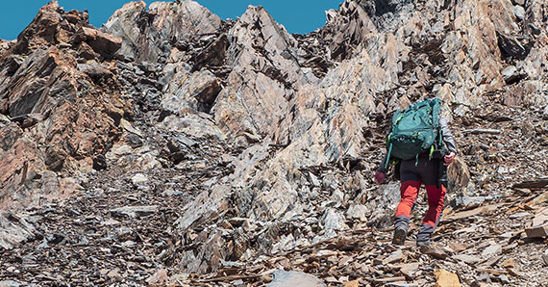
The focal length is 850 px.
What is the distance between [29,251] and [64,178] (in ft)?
20.0

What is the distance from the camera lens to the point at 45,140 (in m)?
23.4

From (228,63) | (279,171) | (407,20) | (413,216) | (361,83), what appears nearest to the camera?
(413,216)

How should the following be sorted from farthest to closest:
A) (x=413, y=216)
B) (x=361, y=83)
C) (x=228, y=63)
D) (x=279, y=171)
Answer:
1. (x=228, y=63)
2. (x=361, y=83)
3. (x=279, y=171)
4. (x=413, y=216)

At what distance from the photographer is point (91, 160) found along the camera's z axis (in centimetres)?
2335

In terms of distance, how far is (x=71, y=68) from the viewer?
27088 millimetres

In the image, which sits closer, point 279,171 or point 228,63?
point 279,171

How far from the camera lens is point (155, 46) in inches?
1295

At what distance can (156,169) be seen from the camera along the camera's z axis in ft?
75.3

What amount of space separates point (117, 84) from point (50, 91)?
116 inches

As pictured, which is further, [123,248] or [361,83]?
[361,83]

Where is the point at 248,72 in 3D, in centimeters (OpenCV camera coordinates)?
(-85, -242, 2933)

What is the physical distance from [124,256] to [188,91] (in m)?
13.8

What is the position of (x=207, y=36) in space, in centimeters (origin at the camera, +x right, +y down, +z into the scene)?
(-256, -416, 3335)

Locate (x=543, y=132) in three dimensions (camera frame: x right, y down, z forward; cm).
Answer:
(570, -24, 1749)

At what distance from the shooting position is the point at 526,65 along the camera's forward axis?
21.3 m

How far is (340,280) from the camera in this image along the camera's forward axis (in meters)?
10.5

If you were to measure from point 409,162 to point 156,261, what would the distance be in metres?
5.29

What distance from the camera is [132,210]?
738 inches

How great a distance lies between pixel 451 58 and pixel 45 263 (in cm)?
1149

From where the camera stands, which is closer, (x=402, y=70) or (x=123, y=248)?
(x=123, y=248)

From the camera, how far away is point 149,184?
70.8 feet

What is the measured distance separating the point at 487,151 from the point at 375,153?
2.22 m
